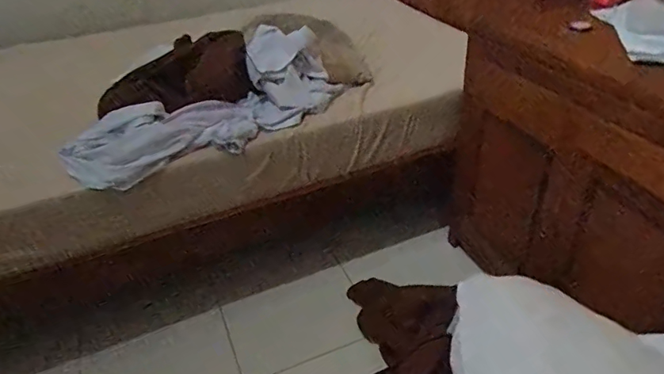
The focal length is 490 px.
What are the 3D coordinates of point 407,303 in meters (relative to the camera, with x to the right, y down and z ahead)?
(0.209, 0.320, 1.340)

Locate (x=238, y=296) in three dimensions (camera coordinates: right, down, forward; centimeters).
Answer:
(-26.7, 31.5, 139.2)

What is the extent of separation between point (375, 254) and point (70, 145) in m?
0.89

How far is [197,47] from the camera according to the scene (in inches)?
50.92

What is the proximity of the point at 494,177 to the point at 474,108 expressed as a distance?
235mm

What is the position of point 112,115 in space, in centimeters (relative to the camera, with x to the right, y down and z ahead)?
(-50.5, -16.5, 112.0)

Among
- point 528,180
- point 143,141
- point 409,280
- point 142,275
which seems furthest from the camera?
point 409,280

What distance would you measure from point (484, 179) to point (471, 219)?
140mm

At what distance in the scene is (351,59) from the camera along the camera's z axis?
1.38 metres

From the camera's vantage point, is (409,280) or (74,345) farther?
(409,280)

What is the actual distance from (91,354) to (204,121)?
0.66 m

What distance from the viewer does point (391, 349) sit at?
1295 millimetres

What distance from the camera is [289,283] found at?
4.724 ft

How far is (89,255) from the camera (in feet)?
3.88

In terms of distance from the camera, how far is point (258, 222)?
133.8cm

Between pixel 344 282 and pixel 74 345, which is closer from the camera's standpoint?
pixel 74 345

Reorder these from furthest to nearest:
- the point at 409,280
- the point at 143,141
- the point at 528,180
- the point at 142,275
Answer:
1. the point at 409,280
2. the point at 528,180
3. the point at 142,275
4. the point at 143,141

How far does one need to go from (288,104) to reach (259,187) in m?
0.23

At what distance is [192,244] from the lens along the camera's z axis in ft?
4.21

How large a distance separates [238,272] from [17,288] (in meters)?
0.53

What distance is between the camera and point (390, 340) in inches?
51.32

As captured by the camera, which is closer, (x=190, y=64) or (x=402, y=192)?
(x=190, y=64)

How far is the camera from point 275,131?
1.23 metres
